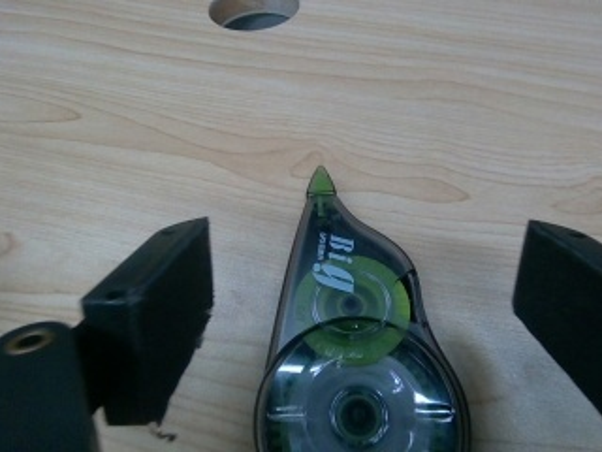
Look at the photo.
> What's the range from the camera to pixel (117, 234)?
Approx. 5.7 in.
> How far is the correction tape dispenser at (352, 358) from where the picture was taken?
Approx. 3.9 in.
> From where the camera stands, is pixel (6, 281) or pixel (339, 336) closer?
Pixel (339, 336).
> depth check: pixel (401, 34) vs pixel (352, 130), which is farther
Pixel (401, 34).
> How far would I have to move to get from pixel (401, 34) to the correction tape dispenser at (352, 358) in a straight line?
Approx. 6.6 in.
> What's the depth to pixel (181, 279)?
Approx. 3.3 in.
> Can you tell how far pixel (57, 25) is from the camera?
Approx. 8.9 in.
